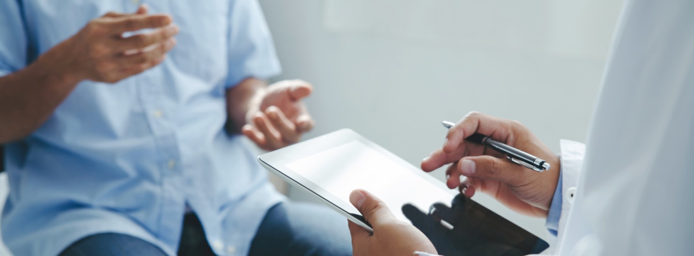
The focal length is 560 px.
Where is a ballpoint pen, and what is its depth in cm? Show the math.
Position in the image: (506, 150)
Edge pixels: (441, 122), (548, 169)
Apparent span = √((548 − 441)² + (169 − 122)²) = 117 px
Real span ≈ 13.0 cm
Depth = focal length × real span / apparent span = 560 × 13.0 / 117 = 62.2 cm
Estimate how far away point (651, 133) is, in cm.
40.4
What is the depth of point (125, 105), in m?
0.800
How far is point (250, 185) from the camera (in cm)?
92.1
